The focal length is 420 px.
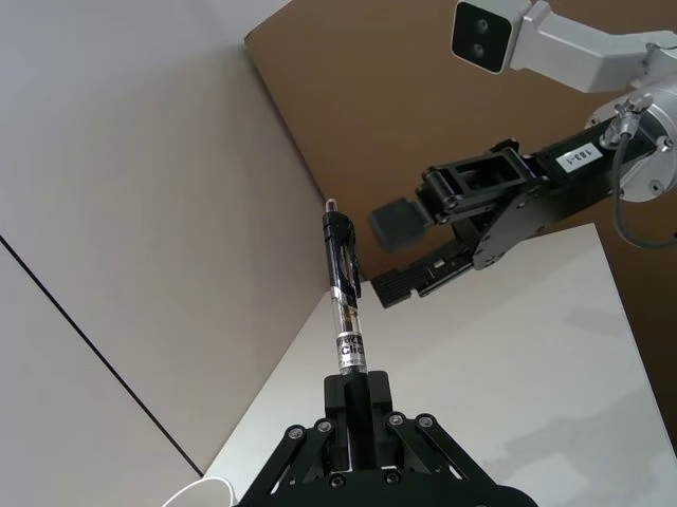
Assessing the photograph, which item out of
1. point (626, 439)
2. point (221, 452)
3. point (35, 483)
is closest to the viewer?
point (626, 439)

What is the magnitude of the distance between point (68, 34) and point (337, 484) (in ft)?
2.058

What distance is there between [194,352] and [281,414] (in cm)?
14.7

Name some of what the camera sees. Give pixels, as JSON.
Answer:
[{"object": "clear-barrelled pen", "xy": [341, 286]}]

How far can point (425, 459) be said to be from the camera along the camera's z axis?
12.5 centimetres

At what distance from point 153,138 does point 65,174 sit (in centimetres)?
14.5

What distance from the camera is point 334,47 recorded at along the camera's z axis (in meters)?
0.735

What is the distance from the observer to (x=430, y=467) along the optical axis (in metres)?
0.121

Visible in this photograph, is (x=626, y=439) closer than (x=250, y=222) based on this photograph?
Yes

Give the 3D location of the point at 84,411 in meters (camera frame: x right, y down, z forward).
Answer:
(-0.271, 0.174, 0.437)

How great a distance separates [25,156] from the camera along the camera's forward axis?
0.449 metres

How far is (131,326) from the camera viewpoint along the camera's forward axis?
503 mm

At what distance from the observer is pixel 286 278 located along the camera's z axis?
2.528ft

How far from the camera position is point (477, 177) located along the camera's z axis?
0.580 feet

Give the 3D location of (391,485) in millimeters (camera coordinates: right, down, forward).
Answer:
(13, 62, 107)

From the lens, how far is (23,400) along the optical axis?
0.397m

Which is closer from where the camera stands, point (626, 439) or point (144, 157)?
point (626, 439)

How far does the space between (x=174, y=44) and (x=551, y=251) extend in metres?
0.675
